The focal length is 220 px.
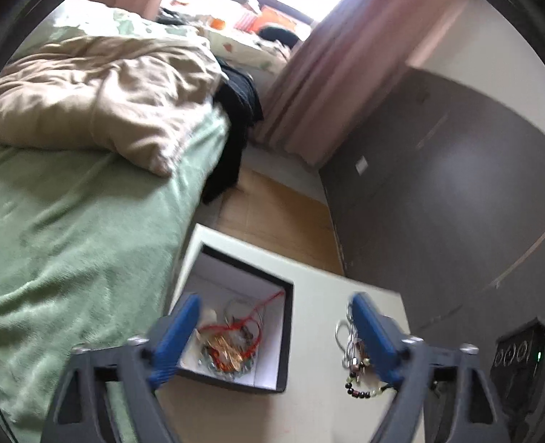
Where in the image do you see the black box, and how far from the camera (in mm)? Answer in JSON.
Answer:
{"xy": [286, 329], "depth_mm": 186}

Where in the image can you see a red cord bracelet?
(236,326)

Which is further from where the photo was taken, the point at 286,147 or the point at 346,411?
the point at 286,147

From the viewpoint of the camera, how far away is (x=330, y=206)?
1.459 m

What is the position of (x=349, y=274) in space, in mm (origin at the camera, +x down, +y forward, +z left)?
(267, 1060, -391)

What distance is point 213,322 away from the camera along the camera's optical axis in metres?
0.183

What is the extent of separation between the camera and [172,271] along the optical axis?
23.7 cm

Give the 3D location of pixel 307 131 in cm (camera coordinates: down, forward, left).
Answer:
(-64.4, 148.5, -25.0)

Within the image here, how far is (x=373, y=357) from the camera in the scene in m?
0.072

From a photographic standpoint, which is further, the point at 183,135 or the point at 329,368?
the point at 183,135

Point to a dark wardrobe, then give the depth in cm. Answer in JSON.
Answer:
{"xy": [452, 200], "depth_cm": 65.4}

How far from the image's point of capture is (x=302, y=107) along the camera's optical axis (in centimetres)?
134.6

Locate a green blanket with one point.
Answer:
(74, 254)

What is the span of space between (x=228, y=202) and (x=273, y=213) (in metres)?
0.238

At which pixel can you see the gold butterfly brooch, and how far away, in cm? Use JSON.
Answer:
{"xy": [226, 348], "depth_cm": 18.7}

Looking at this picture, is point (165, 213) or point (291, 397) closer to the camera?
point (291, 397)

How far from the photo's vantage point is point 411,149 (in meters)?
0.933

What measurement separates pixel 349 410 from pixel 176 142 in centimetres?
47.8

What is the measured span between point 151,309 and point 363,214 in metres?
1.134

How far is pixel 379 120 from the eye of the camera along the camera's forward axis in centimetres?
122.7

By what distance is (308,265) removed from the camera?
1006 mm

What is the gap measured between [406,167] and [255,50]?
119.1 centimetres
